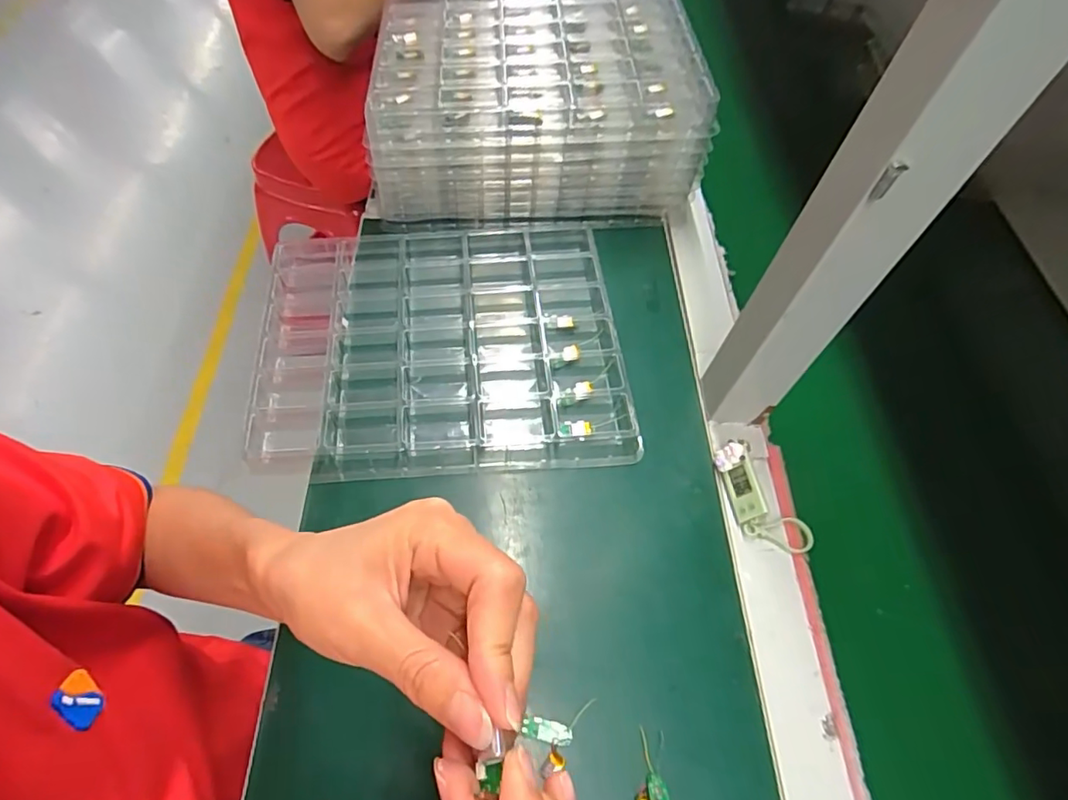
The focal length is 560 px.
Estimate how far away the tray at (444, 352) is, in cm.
47.3
